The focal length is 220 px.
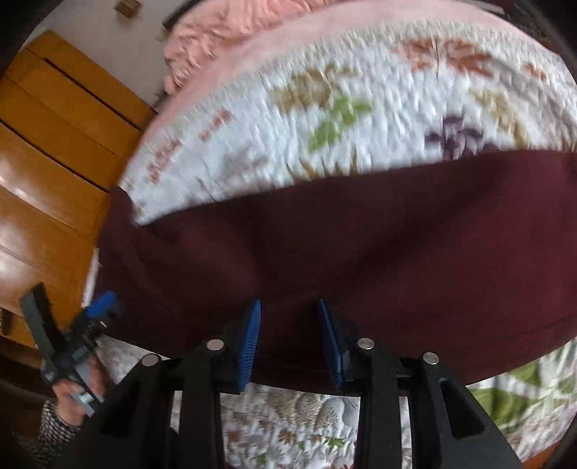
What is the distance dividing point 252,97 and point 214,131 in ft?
0.295

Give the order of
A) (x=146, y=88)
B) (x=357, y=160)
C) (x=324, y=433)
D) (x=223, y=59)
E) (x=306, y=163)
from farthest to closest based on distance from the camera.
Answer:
(x=146, y=88) > (x=223, y=59) > (x=306, y=163) > (x=357, y=160) > (x=324, y=433)

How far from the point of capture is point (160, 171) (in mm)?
403

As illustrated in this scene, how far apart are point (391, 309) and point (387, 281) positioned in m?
0.017

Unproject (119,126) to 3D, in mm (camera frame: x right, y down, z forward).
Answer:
(-1573, -1119, 1408)

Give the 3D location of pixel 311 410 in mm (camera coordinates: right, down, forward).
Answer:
(16, 110, 119)

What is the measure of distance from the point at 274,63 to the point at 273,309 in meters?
0.488

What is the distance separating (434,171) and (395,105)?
101 mm

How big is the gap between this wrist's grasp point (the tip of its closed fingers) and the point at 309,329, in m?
0.026

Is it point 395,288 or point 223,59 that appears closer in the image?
point 395,288

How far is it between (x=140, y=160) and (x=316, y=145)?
0.650 metres

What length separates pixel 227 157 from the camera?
27.6 cm

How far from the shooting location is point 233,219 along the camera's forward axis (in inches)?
7.79

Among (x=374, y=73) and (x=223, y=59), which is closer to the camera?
(x=374, y=73)

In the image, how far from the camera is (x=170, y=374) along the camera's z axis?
0.207 ft

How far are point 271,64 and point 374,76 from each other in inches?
11.32

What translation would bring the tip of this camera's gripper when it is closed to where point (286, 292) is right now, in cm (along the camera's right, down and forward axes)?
(-0.2, -0.4, 2.6)

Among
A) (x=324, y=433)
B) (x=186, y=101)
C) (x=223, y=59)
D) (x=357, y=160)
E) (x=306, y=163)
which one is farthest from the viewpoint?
(x=223, y=59)

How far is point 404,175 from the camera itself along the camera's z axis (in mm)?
141

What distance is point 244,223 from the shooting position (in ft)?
0.624

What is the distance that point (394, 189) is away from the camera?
140 mm

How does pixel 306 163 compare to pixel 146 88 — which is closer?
pixel 306 163

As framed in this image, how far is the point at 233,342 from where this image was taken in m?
0.079

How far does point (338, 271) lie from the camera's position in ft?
0.462

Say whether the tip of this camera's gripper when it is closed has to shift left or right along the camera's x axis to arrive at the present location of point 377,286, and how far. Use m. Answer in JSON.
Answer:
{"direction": "right", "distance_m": 0.053}

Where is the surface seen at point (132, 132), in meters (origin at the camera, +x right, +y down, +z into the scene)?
(-1.492, -1.095, 1.540)

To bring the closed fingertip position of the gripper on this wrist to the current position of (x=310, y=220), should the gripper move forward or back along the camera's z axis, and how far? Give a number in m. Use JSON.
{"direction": "forward", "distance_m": 0.031}
